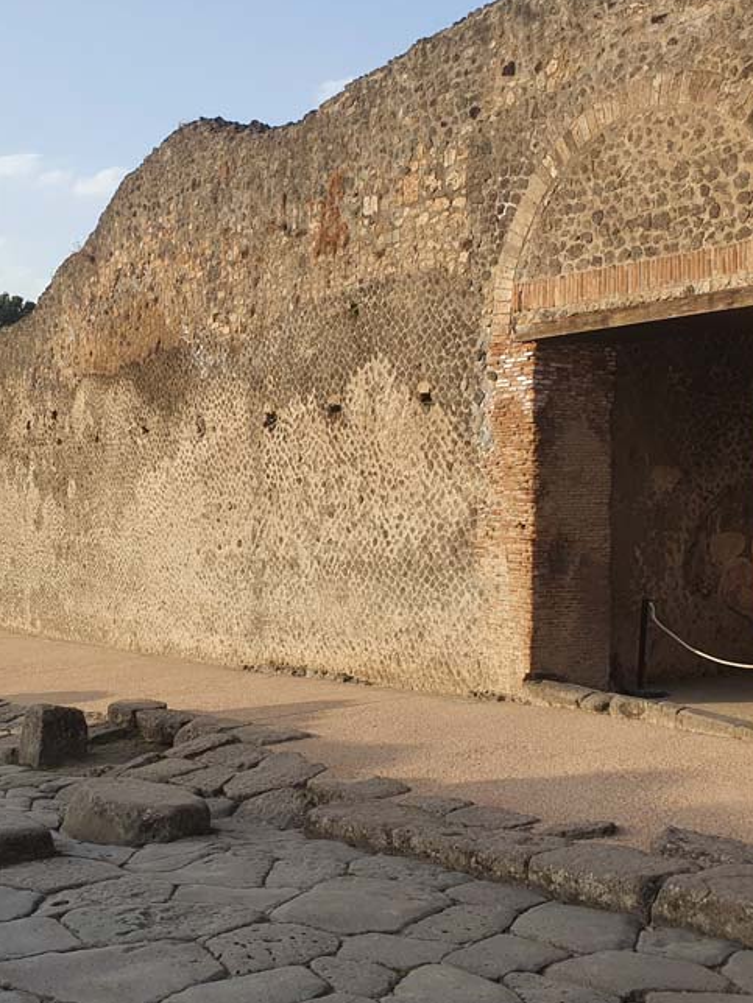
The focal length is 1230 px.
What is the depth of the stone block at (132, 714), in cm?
734.8
